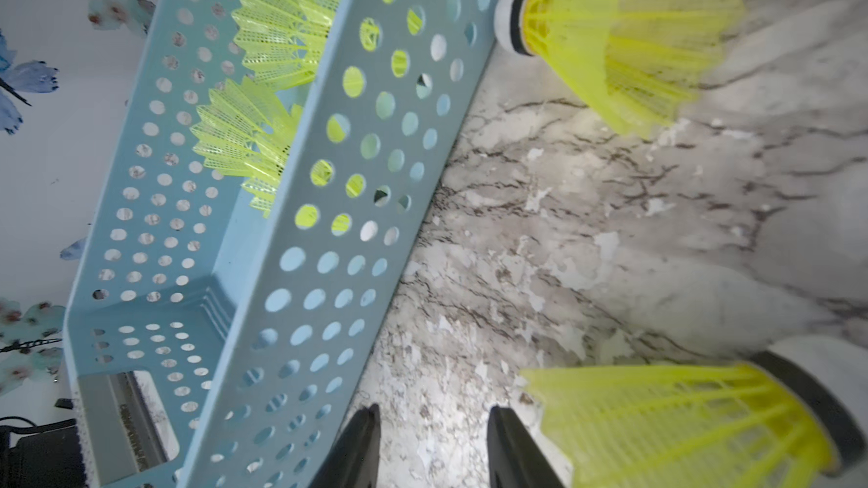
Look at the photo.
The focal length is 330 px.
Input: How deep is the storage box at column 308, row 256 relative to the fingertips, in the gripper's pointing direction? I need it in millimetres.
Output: Counting only the direction the gripper points, the storage box at column 308, row 256 is ahead of the jaw tips by 38 millimetres.
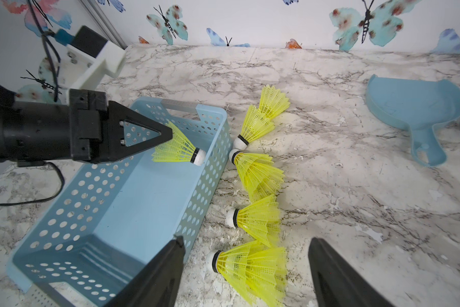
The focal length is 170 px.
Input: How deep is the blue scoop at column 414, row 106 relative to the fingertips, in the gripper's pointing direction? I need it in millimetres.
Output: Counting only the direction the gripper points, the blue scoop at column 414, row 106 is ahead of the jaw tips by 254 millimetres.
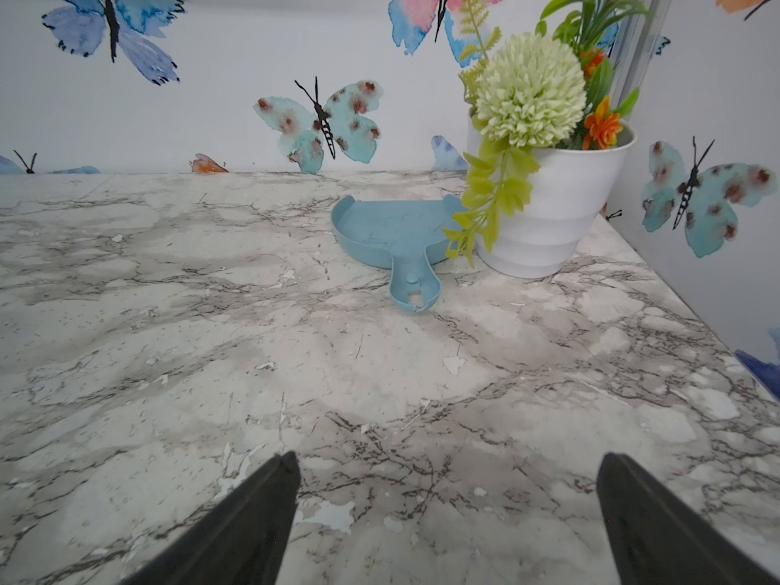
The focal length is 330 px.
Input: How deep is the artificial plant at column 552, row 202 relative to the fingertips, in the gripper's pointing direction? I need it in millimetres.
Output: Counting only the direction the gripper points, the artificial plant at column 552, row 202 is ahead of the jaw tips by 169 millimetres.
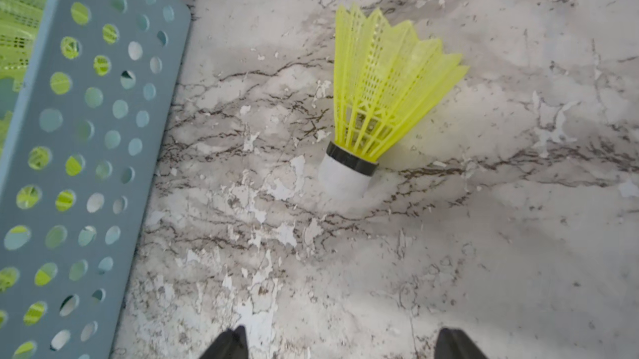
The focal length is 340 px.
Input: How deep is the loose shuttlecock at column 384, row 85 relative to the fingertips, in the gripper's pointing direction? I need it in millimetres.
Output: Counting only the direction the gripper points, the loose shuttlecock at column 384, row 85 is ahead of the jaw tips by 73 millimetres.
